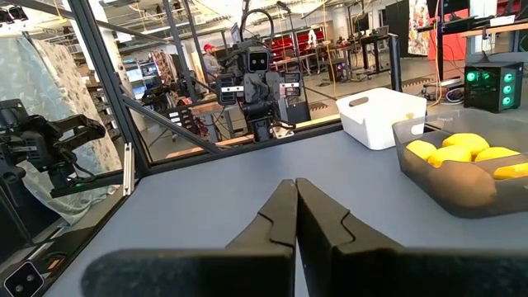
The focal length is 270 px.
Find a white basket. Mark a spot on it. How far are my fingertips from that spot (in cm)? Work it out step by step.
Where the fingertips would meet: pixel (290, 195), depth ~ 10.9 cm
White basket: pixel (393, 102), depth ~ 67.4 cm
Forward = object depth - fingertip depth = 67.4 - 10.9 = 56.5 cm
Right of the fingertips ~ 31.4 cm
Down from the fingertips ~ -13.8 cm
Distance = sqrt(forward**2 + right**2 + down**2) = sqrt(56.5**2 + 31.4**2 + (-13.8)**2) = 66.1 cm
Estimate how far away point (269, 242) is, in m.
0.059
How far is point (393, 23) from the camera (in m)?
4.857
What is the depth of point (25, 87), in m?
2.724
